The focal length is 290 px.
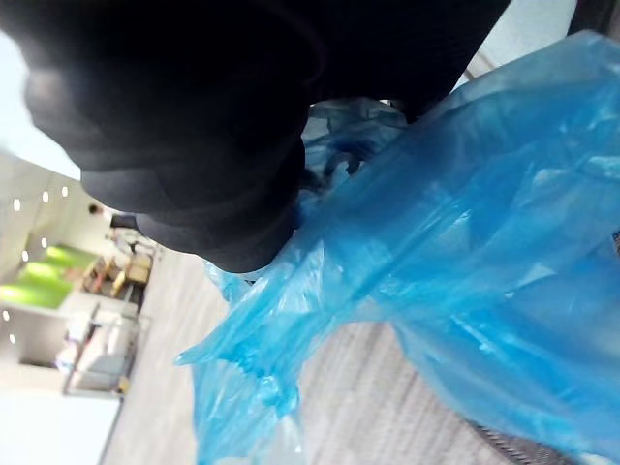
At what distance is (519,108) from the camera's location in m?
0.088

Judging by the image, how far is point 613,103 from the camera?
8.3 centimetres

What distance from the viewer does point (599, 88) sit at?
0.081 m

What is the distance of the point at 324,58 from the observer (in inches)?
3.27

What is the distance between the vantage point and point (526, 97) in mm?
87
